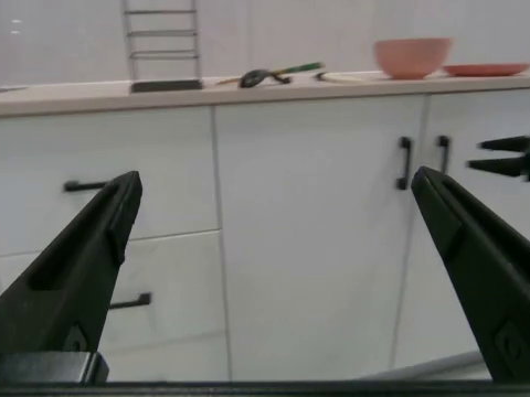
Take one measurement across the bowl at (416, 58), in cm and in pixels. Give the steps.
Physical size ≈ 13.6 cm
Opposite edges: (377, 60), (446, 57)
Size in pixels = √((446 - 377)² + (60 - 57)²) = 69 px
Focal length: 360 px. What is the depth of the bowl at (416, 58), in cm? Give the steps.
Distance = focal length × physical size / size in pixels = 360 × 13.6 / 69 = 71.0 cm
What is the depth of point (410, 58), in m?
0.69
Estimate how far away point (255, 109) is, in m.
0.60
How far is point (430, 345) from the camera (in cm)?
91.0
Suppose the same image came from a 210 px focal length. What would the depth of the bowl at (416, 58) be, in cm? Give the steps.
Distance = focal length × physical size / size in pixels = 210 × 13.6 / 69 = 41.4 cm
